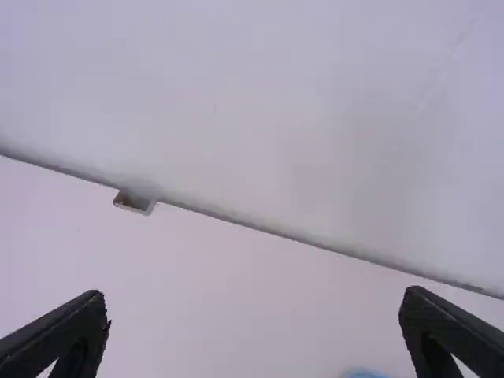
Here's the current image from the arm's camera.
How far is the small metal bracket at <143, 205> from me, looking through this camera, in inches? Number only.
20.0

